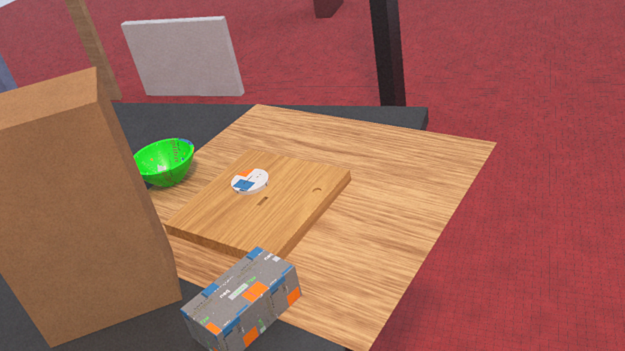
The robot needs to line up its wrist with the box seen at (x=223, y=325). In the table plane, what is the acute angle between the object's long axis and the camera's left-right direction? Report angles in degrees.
48
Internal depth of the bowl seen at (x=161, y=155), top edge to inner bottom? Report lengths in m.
0.041
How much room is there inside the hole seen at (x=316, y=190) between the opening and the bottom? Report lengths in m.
0.003
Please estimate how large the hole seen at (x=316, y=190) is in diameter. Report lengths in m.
0.012
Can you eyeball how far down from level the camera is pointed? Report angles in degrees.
34
